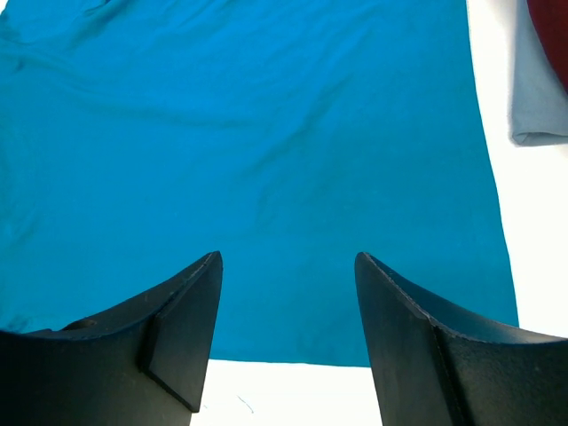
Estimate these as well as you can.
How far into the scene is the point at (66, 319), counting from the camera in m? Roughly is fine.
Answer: 0.41
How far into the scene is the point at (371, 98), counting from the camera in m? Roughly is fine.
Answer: 0.31
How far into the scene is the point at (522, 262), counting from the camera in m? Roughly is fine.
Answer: 0.27
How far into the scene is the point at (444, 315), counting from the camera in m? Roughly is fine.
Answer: 0.08
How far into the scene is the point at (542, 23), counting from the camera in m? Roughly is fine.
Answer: 0.24
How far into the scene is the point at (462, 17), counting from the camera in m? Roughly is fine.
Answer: 0.29
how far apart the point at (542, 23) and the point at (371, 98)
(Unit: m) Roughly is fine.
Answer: 0.13
